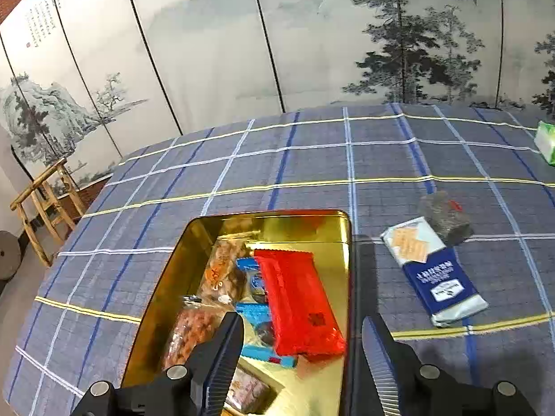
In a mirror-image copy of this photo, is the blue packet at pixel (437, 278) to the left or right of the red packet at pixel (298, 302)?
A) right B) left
B) left

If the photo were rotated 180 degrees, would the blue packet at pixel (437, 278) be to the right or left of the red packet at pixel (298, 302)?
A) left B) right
A) left

